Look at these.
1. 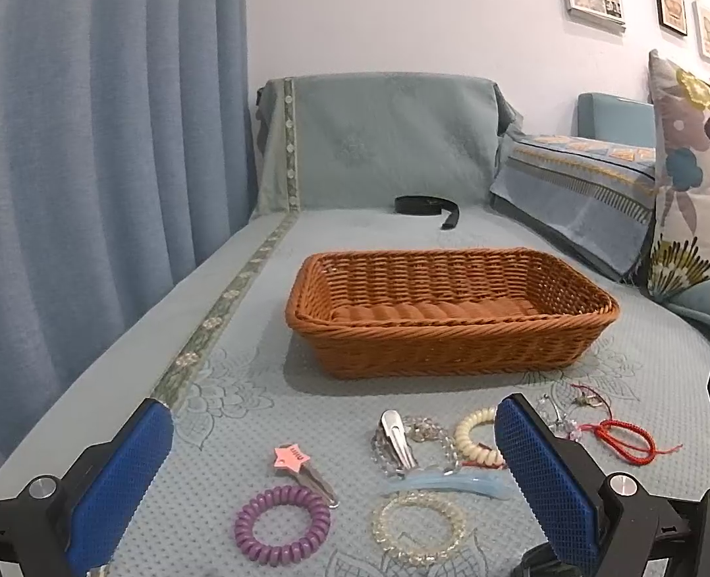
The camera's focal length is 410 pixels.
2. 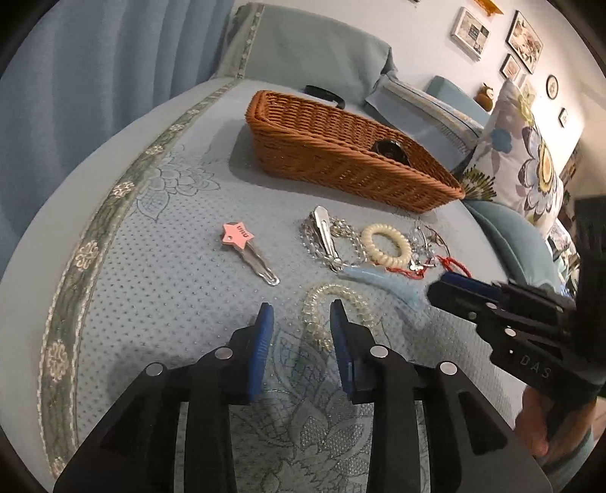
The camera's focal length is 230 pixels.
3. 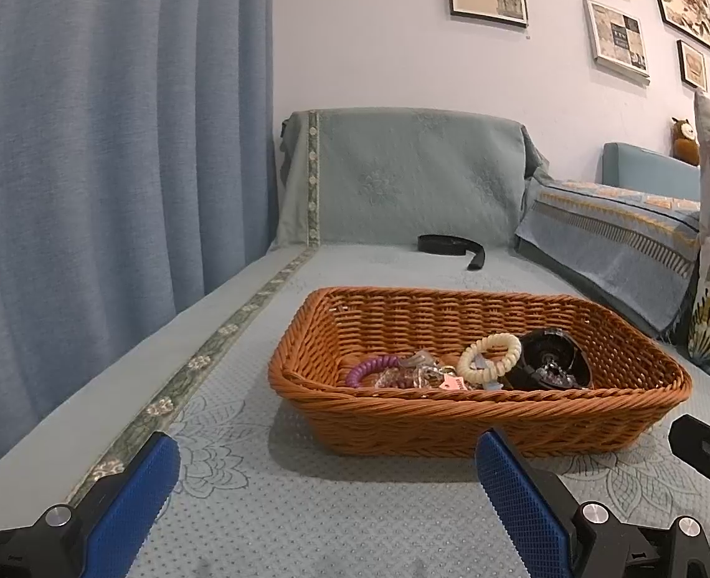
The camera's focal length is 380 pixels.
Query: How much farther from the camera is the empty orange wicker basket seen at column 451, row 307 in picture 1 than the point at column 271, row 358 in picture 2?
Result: 12.4 inches
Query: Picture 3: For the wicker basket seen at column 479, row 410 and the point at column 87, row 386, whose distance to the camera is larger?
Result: the point at column 87, row 386
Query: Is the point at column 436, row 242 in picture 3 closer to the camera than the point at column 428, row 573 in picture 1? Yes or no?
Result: no
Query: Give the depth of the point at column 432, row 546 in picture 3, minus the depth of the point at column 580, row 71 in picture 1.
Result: -43.7 inches
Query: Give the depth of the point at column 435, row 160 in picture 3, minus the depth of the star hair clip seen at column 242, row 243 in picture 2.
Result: 38.2 inches
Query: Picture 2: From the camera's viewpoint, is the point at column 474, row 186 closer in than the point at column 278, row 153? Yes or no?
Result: no
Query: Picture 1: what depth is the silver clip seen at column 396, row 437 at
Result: ~10.0 inches
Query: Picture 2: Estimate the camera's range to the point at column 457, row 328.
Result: ~6.9 inches
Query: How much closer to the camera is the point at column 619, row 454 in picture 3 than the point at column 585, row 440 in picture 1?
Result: 1.4 inches
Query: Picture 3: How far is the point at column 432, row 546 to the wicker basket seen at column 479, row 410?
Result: ~2.9 inches
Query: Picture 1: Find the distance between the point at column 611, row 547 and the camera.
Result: ~1.9 inches
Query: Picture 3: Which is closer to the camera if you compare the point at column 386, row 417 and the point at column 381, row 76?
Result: the point at column 386, row 417
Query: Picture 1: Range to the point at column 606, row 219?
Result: ~25.3 inches
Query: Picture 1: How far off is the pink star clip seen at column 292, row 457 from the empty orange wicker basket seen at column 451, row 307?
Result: ~10.2 inches
